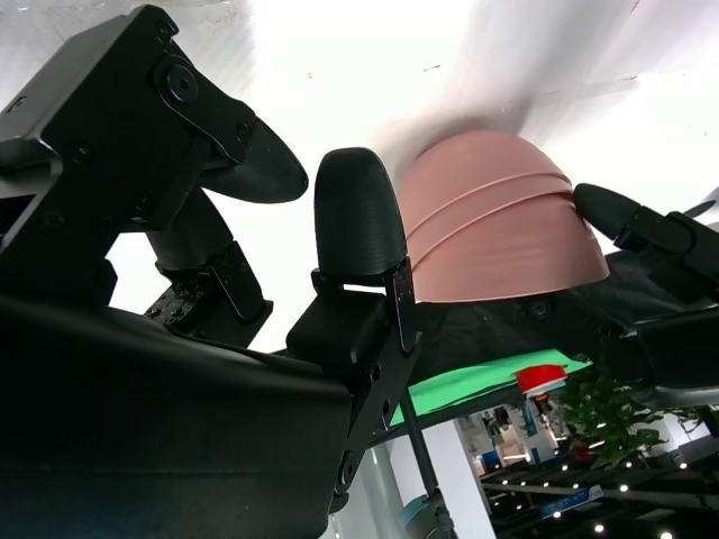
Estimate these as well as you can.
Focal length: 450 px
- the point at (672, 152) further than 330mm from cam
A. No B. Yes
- B
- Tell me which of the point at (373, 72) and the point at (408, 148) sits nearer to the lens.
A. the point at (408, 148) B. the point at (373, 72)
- B
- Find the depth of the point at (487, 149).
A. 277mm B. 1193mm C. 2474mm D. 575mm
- A
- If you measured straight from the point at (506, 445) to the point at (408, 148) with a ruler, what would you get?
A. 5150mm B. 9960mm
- A
